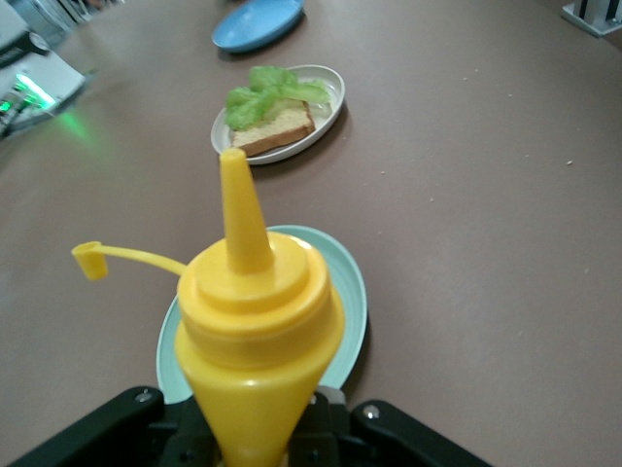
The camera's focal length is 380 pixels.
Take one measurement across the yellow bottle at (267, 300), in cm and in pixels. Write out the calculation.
Physical size ≈ 4.6 cm
Endpoints: (175, 342), (327, 274)
Apparent size = sqrt((327 - 175)^2 + (342 - 274)^2) = 167 px
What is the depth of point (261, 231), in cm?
9.1
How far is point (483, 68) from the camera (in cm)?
45.8
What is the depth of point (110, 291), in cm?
45.5
